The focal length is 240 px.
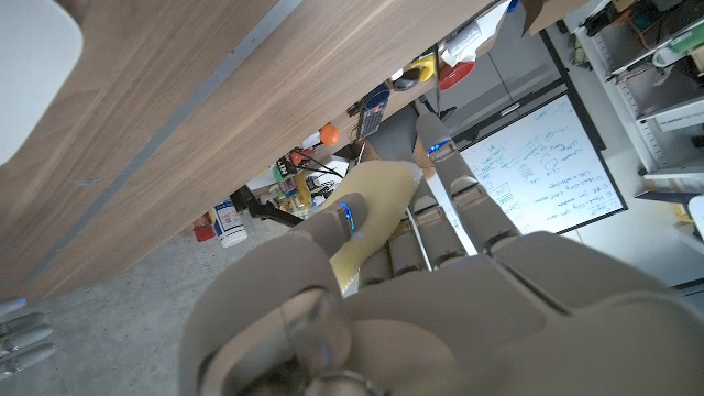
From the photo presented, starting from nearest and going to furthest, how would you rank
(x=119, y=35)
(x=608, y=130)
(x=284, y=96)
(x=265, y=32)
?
1. (x=119, y=35)
2. (x=265, y=32)
3. (x=284, y=96)
4. (x=608, y=130)

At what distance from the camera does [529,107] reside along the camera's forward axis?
5.354ft

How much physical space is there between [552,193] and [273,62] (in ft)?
6.460

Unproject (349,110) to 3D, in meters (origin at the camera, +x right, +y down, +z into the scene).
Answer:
(-0.015, -0.350, 0.933)

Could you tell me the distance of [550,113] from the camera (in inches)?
62.84

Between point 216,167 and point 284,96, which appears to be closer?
point 284,96

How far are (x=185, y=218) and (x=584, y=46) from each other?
7.585 feet

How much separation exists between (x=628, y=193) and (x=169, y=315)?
2.640 meters

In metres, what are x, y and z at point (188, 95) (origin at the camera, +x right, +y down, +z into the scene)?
(-0.188, -0.121, 0.279)

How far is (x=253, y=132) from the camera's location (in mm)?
414

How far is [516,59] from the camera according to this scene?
67.63 inches

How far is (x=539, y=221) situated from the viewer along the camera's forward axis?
66.32 inches

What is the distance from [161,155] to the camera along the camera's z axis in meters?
0.351

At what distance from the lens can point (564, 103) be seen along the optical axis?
1565 mm

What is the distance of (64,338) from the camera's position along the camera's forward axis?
677mm

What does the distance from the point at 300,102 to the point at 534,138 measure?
182.3 centimetres

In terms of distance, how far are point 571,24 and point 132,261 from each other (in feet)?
8.344

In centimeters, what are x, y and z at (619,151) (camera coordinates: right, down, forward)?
(173.6, -35.1, 158.6)

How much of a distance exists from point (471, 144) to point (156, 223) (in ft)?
6.088

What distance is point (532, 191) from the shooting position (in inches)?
66.05

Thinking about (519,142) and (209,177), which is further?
(519,142)

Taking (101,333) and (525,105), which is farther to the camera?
(525,105)

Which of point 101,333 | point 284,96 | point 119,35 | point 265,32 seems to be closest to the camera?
point 119,35
